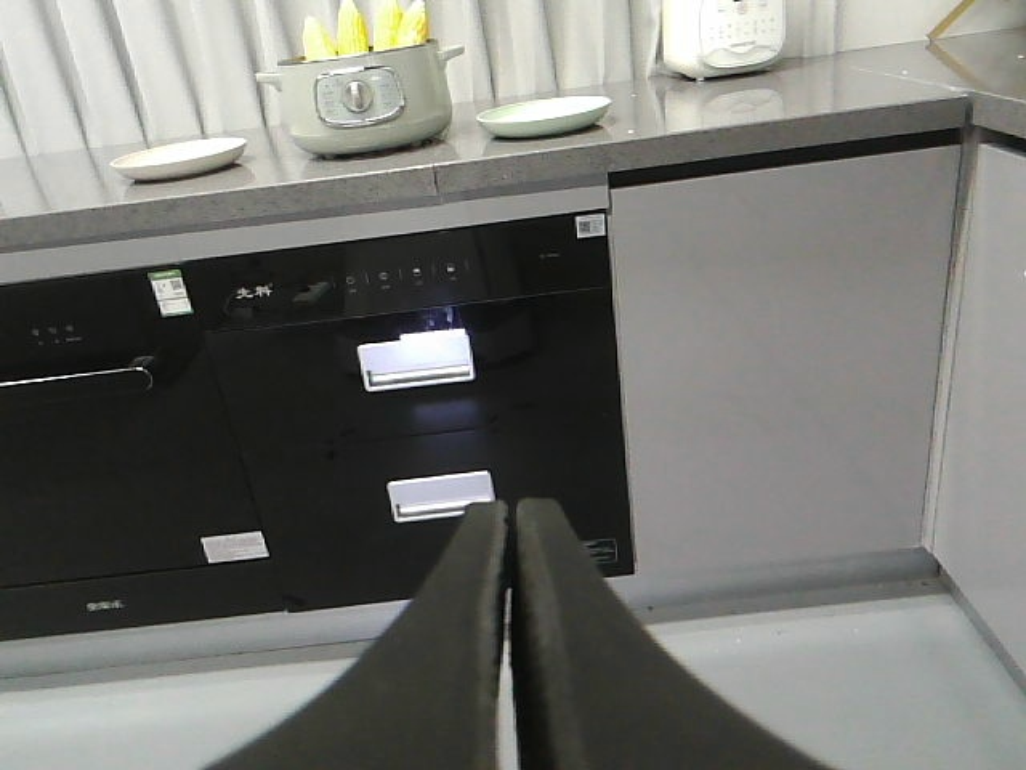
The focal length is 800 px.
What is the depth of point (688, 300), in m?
1.129
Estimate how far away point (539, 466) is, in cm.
124.9
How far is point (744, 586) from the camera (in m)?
1.358
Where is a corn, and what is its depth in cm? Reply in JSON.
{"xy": [355, 31], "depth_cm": 124.1}
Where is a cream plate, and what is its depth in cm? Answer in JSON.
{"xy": [542, 124], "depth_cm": 108.5}
